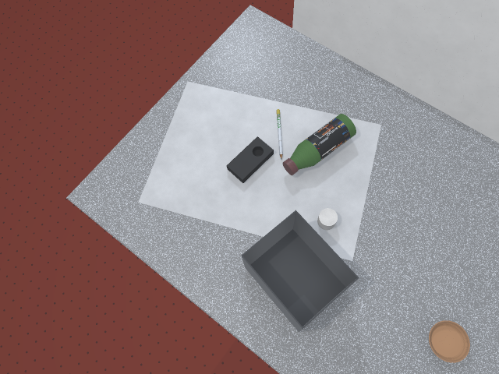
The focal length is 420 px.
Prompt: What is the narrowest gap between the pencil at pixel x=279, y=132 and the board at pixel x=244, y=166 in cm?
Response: 1.0

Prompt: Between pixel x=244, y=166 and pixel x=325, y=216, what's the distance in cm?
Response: 17.7

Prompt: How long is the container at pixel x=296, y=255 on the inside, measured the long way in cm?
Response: 13.4

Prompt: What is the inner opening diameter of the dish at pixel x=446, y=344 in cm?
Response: 6.0

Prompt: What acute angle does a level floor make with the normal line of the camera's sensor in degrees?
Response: 69

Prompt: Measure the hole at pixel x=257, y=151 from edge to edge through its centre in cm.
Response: 2.1

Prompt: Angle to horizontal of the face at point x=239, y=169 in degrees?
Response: 1

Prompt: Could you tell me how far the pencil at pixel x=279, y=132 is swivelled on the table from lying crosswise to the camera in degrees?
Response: 88

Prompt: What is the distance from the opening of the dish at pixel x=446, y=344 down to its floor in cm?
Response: 1.1

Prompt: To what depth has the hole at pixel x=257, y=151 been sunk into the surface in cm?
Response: 1.4

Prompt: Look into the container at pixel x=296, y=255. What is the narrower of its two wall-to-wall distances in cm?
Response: 10.8

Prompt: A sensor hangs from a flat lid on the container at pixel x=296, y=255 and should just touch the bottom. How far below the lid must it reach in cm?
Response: 10.3

